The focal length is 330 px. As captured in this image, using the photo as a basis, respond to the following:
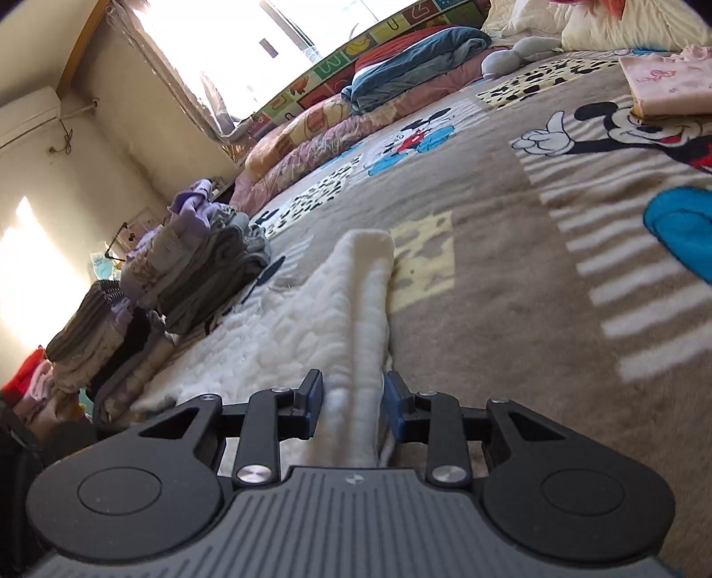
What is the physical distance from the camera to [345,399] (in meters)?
0.152

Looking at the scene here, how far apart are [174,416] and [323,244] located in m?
0.369

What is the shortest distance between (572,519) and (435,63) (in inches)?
47.88

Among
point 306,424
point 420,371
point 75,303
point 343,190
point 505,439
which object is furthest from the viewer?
point 75,303

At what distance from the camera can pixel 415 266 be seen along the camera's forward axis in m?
0.258

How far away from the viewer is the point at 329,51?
53.24 inches

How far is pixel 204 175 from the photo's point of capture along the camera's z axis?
1.903 metres

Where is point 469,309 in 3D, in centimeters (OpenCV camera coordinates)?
(6.9, 0.5, 18.6)

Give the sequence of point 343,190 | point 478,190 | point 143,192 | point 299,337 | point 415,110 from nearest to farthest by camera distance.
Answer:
point 299,337
point 478,190
point 343,190
point 415,110
point 143,192

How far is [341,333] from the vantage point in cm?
18.5

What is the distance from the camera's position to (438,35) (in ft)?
2.830

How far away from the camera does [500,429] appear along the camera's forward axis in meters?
0.069

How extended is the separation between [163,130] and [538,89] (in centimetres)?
215.8

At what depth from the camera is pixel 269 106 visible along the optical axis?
148.1 centimetres

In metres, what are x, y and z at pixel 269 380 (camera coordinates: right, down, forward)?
(-0.051, 0.050, 0.200)

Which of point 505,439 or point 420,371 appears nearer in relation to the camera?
point 505,439

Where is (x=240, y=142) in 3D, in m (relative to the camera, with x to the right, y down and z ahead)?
(-0.611, -0.874, 1.606)

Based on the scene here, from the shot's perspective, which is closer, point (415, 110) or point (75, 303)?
point (415, 110)

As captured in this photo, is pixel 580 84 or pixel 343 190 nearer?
pixel 580 84

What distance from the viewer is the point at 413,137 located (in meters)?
0.622

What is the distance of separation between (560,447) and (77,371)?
0.722 metres

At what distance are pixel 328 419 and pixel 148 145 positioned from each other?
8.035 ft

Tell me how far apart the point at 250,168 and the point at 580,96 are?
1.398m
